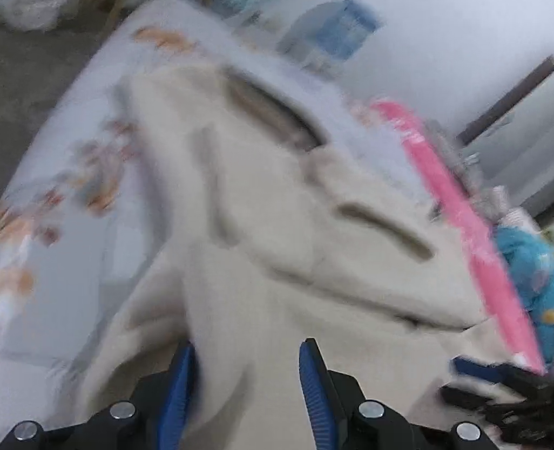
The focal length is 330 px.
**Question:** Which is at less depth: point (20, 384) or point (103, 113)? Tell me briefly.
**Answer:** Comparing how far point (20, 384) and point (103, 113) are from the camera, the nearer is point (20, 384).

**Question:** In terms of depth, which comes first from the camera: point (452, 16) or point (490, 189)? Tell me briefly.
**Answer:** Of point (452, 16) and point (490, 189), the camera is closer to point (490, 189).

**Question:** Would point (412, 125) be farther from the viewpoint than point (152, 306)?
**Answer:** Yes

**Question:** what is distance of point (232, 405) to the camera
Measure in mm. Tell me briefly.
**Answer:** The camera sees point (232, 405) at a depth of 126 millimetres.

